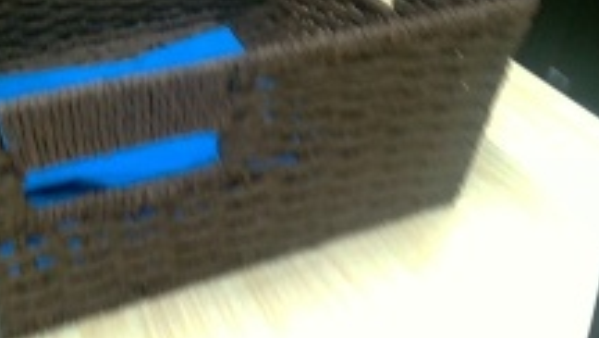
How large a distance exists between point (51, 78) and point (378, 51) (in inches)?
9.11

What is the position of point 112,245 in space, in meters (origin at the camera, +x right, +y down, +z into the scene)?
(-0.080, 0.032, 0.248)

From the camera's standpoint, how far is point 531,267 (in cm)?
32.5

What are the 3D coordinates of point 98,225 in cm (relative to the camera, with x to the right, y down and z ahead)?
(-8.2, 2.3, 23.8)

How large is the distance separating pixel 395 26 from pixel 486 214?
0.146m

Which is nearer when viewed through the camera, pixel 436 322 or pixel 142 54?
pixel 436 322

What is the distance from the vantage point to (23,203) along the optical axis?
0.214 m

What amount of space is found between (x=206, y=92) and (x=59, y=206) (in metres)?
0.071

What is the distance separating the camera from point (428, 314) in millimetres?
294

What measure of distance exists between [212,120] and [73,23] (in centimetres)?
27.1

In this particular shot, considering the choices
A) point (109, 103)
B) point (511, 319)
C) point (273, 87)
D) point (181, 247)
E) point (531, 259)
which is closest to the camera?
point (109, 103)

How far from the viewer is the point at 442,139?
318 millimetres

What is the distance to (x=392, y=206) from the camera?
13.04 inches

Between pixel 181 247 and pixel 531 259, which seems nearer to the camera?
pixel 181 247

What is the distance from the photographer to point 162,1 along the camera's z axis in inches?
18.64

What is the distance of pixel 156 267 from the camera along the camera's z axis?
270mm

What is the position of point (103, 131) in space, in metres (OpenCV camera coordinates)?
(-0.071, -0.014, 0.213)

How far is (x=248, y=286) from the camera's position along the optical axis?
0.296m

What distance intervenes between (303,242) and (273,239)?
0.067ft

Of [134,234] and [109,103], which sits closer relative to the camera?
[109,103]

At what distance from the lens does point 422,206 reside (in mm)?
346

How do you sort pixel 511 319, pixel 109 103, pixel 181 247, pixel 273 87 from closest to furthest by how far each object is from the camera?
pixel 109 103
pixel 273 87
pixel 181 247
pixel 511 319

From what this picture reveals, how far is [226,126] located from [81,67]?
20.9 cm
